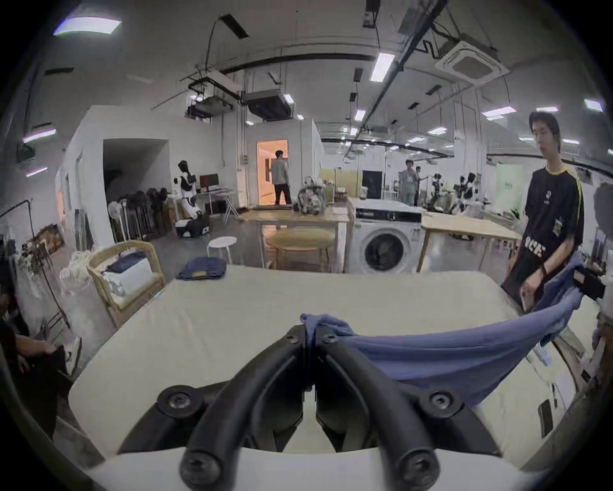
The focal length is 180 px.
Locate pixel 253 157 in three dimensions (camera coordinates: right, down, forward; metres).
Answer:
(-1.882, -3.088, 5.725)

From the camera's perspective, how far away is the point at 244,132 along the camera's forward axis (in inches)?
204.50

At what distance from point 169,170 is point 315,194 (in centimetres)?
424.7

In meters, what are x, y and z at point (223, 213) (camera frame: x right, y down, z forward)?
(-2.472, -0.952, 4.961)

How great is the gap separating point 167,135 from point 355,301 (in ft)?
17.399

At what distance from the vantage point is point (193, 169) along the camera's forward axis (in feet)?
13.964

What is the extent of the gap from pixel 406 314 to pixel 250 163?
6.499 meters

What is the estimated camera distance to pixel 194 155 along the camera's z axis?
4.202m

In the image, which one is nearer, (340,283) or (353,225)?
(340,283)

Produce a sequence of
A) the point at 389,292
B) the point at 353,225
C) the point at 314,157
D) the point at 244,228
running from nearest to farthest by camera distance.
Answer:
the point at 389,292
the point at 353,225
the point at 244,228
the point at 314,157

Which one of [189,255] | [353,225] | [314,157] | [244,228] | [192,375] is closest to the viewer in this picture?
[192,375]

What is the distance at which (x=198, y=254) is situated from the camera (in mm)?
2592

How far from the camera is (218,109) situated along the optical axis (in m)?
4.047

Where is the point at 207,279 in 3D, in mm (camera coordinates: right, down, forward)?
(-525, 177, 860)

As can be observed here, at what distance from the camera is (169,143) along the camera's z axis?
321.6 cm

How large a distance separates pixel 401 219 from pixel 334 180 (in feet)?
20.952

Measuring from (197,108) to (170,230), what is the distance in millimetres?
3530

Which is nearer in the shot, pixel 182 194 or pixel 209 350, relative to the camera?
pixel 209 350

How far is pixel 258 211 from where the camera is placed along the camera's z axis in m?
1.775

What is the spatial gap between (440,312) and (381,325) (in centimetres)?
30.6

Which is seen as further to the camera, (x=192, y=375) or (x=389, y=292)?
(x=389, y=292)

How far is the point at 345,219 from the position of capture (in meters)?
1.459

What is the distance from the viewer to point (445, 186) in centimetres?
489.6
